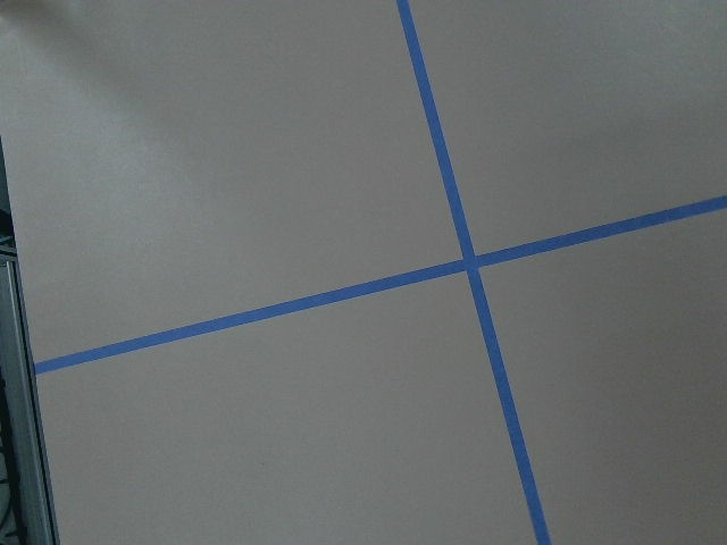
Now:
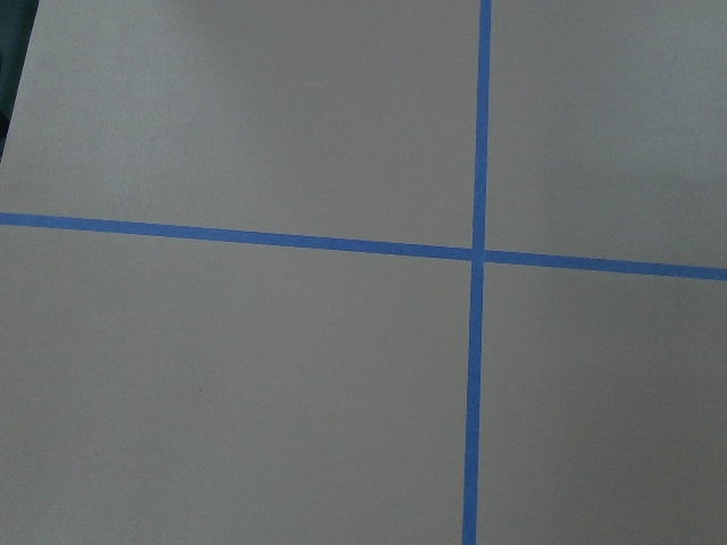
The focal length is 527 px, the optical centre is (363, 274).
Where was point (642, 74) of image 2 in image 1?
[579, 27]
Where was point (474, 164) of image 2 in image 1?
[441, 176]
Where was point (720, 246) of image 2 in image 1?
[704, 177]
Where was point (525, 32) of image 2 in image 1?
[451, 26]
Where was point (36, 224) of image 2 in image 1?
[76, 361]
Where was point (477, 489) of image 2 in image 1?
[533, 478]
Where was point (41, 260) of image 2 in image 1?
[91, 392]
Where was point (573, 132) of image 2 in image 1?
[527, 111]
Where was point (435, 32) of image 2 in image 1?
[365, 58]
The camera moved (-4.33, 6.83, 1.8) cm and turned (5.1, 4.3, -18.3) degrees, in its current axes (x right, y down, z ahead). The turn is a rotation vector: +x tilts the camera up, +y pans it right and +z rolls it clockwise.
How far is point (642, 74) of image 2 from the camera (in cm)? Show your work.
Match in image 1: (579, 27)
Lens distortion: small
Corrected for the turn = (579, 27) rotated by (-5.1, -4.3, 18.3) degrees = (584, 156)
Disparity in y = 156 − 74 = 82 px
Pixels from centre = 156 − 274 = -118 px
Depth = (focal length × move down − pixels from centre × move ahead) / disparity = (527 × 6.83 − (-118) × 1.8) / 82 = (3599.41 − (-212.4)) / 82 = 3811.81 / 82 = 46.5 cm
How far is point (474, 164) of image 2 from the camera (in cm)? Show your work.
Match in image 1: (441, 176)
Lens distortion: small
Corrected for the turn = (441, 176) rotated by (-5.1, -4.3, 18.3) degrees = (420, 246)
Disparity in y = 246 − 164 = 82 px
Pixels from centre = 246 − 274 = -28 px
Depth = (focal length × move down − pixels from centre × move ahead) / disparity = (527 × 6.83 − (-28) × 1.8) / 82 = (3599.41 − (-50.4)) / 82 = 3649.81 / 82 = 44.5 cm
